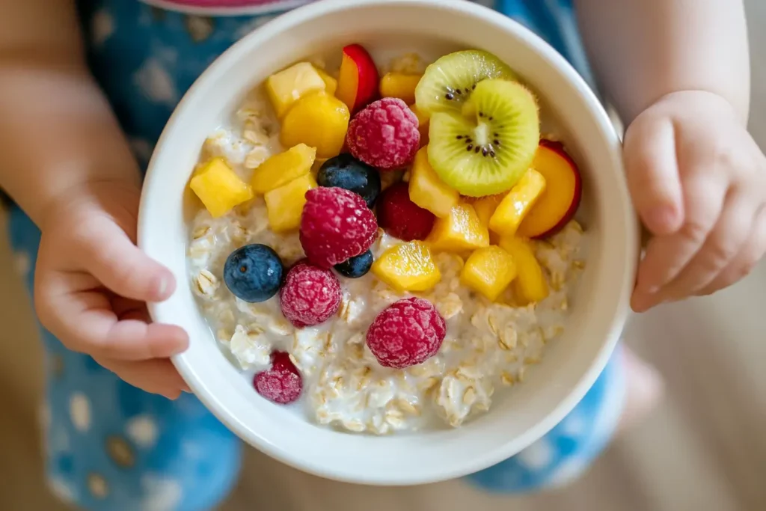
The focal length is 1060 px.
Would you say the raspberry at <406, 333> is wider than 5 cm? -> Nope
Width of the kiwi slice at <486, 139> greater than 9 cm? -> Nope
How far does the camera sit from the blueberry at <351, 177>? -> 31.1 cm
how big is the yellow mango chunk at <431, 188> lengthwise -> 2.0 cm
